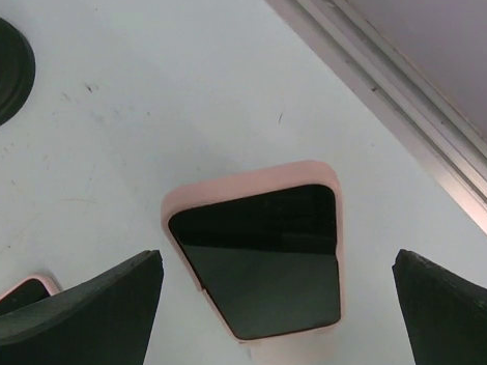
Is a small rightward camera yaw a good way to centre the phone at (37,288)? no
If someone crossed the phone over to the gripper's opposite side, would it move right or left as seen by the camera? right
